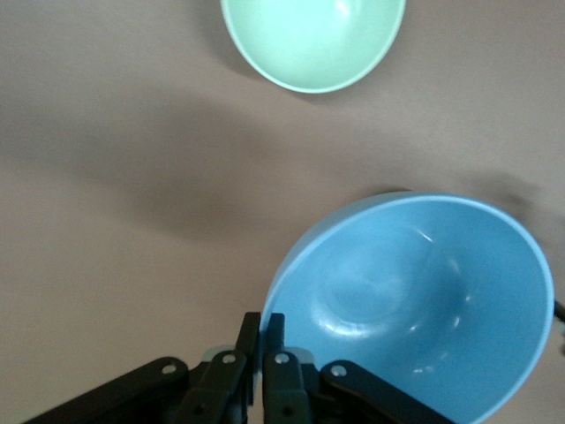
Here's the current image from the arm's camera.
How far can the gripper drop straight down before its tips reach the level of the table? 206 millimetres
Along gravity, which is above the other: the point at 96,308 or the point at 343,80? the point at 343,80
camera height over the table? 336 millimetres
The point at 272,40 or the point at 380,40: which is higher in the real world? the point at 380,40
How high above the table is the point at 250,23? 27 millimetres
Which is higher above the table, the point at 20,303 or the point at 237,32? the point at 237,32
